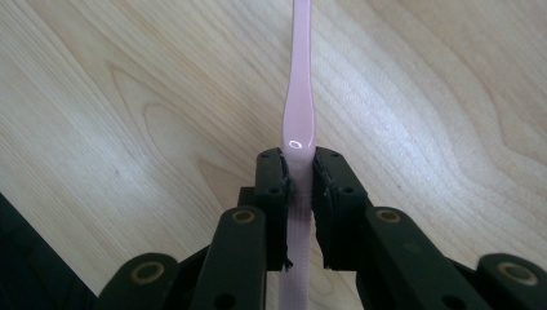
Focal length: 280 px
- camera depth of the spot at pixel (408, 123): 145 mm.
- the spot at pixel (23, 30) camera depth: 156 mm.
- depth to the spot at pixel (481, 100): 142 mm.
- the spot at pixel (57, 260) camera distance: 163 mm.
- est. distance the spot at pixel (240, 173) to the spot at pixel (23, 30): 145 mm.
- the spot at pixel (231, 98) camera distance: 150 mm.
